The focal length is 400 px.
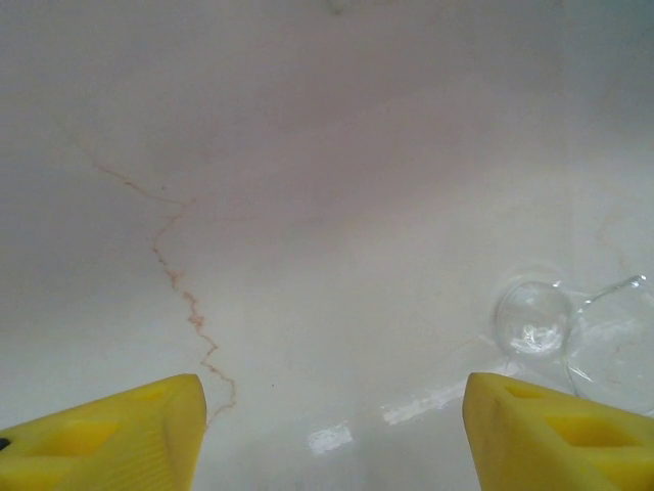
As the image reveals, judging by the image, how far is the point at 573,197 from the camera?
0.198 metres

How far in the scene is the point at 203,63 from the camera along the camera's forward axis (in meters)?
0.191

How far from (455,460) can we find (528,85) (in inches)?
7.46

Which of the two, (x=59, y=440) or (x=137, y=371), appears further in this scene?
(x=137, y=371)

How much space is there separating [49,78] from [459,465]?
0.273 m

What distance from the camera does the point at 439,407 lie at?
198 mm

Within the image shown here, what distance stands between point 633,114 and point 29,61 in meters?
0.294

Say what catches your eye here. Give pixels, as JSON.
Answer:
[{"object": "clear flask", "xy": [532, 317]}]

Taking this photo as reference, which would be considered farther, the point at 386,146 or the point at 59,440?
the point at 386,146

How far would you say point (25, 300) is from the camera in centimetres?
18.9

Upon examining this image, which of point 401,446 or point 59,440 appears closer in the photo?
point 59,440

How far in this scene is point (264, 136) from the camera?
0.192 m

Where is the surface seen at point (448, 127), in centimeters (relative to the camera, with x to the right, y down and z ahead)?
(5.9, -5.7, 19.6)

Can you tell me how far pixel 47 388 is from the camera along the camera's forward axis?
190 mm

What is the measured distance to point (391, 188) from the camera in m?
0.195

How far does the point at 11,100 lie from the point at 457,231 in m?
0.221

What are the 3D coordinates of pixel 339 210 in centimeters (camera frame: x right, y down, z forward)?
(0.6, -1.7, 19.4)

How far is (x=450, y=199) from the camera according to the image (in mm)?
196
